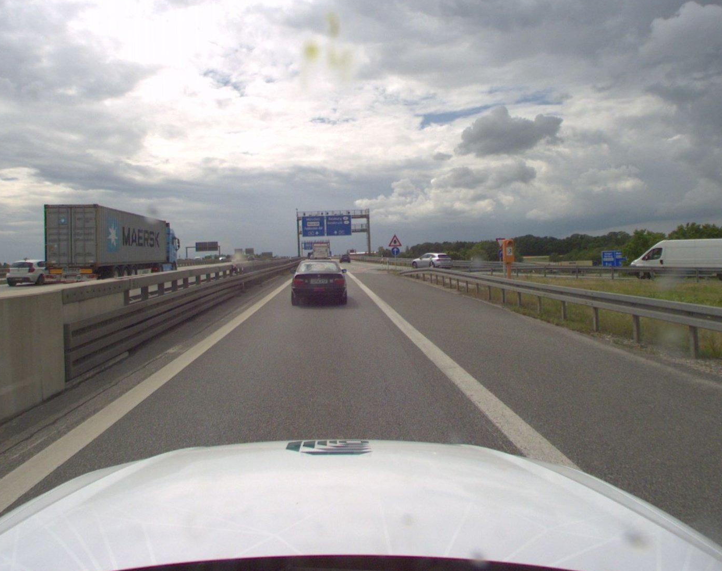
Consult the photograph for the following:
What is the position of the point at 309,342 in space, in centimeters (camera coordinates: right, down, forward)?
(-91, 95, 861)

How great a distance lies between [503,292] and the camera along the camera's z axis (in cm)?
1789

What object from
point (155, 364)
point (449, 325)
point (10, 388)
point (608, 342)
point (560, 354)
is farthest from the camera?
point (449, 325)

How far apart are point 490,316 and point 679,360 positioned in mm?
5288

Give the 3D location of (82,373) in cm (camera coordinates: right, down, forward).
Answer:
(-344, 108, 606)

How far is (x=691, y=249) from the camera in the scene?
30.8m

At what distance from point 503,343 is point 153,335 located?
235 inches

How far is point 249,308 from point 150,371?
760 centimetres

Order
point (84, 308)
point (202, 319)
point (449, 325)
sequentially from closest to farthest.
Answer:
point (84, 308) → point (449, 325) → point (202, 319)

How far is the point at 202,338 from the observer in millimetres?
9115

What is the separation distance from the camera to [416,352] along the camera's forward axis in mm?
7862

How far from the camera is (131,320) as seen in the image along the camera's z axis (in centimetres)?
763

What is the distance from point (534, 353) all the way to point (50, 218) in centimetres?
2149

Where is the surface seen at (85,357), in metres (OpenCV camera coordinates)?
(-3.56, 0.91, 6.33)

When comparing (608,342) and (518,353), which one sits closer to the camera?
(518,353)

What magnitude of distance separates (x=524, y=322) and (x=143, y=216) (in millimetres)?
25155

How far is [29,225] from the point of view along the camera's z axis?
21.1 metres

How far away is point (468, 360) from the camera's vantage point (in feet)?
23.6

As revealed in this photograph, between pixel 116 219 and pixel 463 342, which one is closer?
pixel 463 342

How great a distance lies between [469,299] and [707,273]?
21343mm

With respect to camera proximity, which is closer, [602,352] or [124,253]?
[602,352]

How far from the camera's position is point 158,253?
107 feet

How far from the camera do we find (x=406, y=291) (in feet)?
64.5
